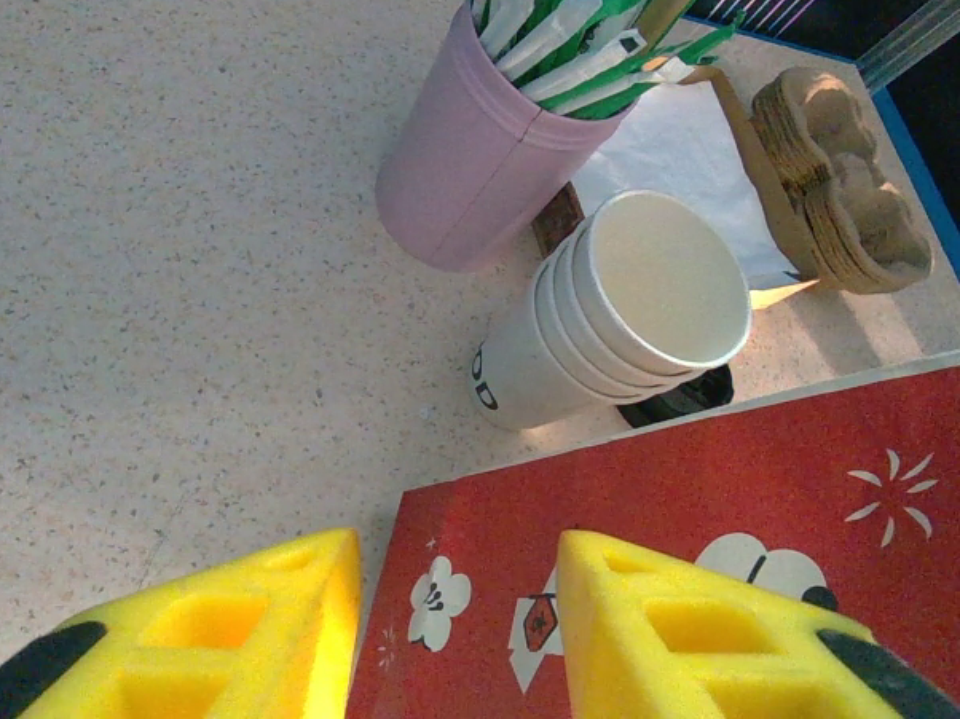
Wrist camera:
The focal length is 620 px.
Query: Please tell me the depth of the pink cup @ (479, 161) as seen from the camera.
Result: 32.7 centimeters
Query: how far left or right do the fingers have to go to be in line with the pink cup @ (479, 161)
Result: 0.9 centimeters to the right
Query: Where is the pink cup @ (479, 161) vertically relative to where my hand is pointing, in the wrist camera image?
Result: 0.6 centimeters up
